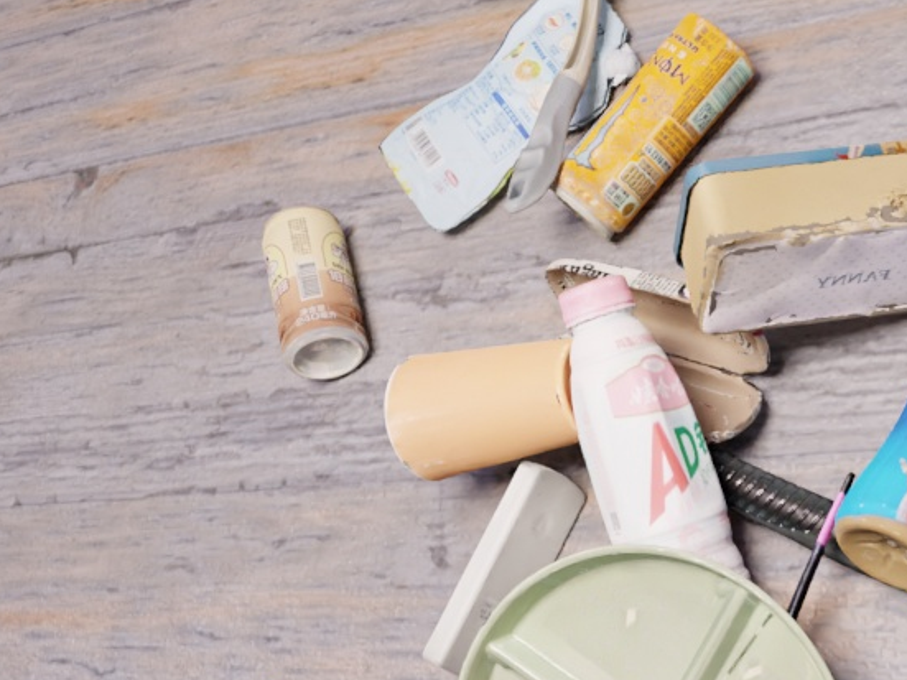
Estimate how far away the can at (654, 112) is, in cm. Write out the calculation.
Opposite edges: (727, 35), (576, 214)
True span parallel to the image plane ≈ 15.0 cm
Span in the image = √((727 − 576)² + (214 − 35)²) = 234 px
Focal length ≈ 1510 px
Depth = focal length × true span ÷ span in the image = 1510 × 15.0 ÷ 234 = 96.8 cm
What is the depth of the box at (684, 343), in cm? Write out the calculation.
Opposite edges: (558, 259), (740, 435)
True span parallel to the image plane ≈ 15.1 cm
Span in the image = √((740 − 558)² + (435 − 259)²) = 253 px
Depth = focal length × true span ÷ span in the image = 1510 × 15.1 ÷ 253 = 90.1 cm
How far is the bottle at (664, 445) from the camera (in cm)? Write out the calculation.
Opposite edges: (602, 276), (697, 559)
True span parallel to the image plane ≈ 16.5 cm
Span in the image = √((697 − 602)² + (559 − 276)²) = 299 px
Depth = focal length × true span ÷ span in the image = 1510 × 16.5 ÷ 299 = 83.3 cm
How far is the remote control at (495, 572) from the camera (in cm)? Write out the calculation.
Opposite edges: (557, 471), (451, 675)
True span parallel to the image plane ≈ 13.8 cm
Span in the image = √((557 − 451)² + (675 − 471)²) = 230 px
Depth = focal length × true span ÷ span in the image = 1510 × 13.8 ÷ 230 = 90.6 cm
